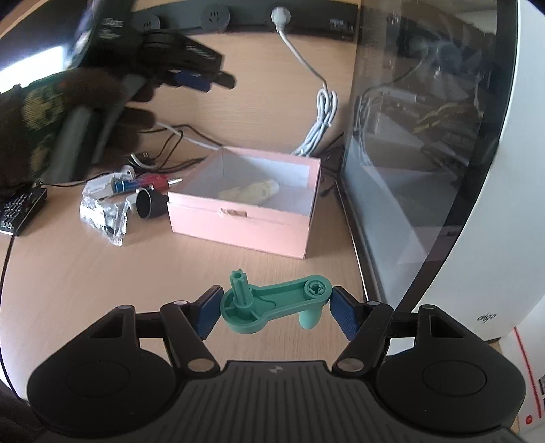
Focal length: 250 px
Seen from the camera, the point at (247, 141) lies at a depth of 53 centimeters.
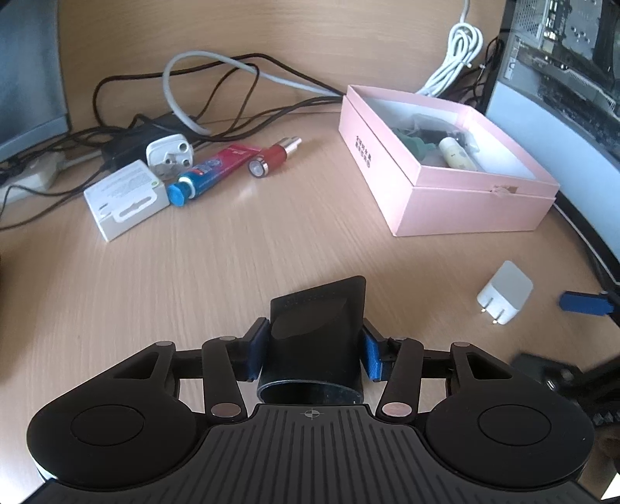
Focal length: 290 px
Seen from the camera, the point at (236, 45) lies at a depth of 28 centimeters.
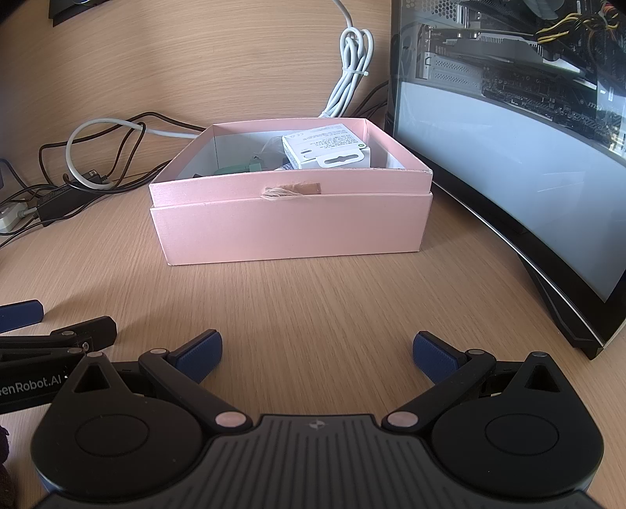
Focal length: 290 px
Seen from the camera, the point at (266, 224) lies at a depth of 19 centimeters.
